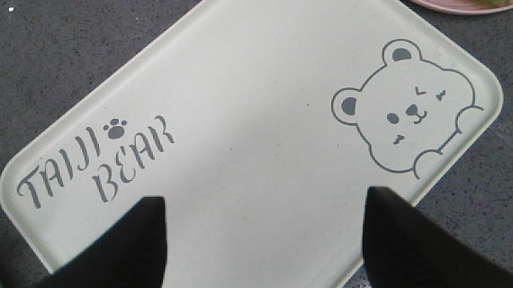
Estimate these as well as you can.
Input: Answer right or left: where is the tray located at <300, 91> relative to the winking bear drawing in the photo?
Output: left
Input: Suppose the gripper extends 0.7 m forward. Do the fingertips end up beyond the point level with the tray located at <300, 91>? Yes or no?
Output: yes
